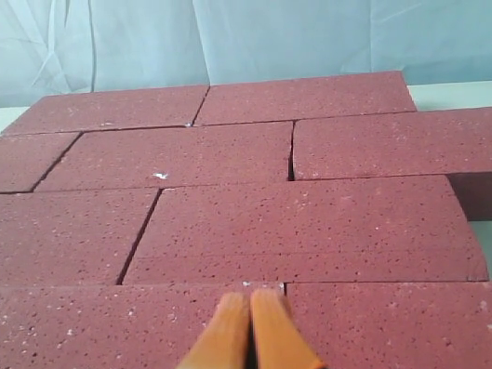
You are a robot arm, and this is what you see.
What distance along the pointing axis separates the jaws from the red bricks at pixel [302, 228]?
20.6 cm

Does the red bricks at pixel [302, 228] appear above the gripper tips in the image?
yes

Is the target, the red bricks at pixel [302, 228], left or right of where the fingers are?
right

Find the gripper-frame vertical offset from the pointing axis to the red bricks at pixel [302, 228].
down 6.2 cm

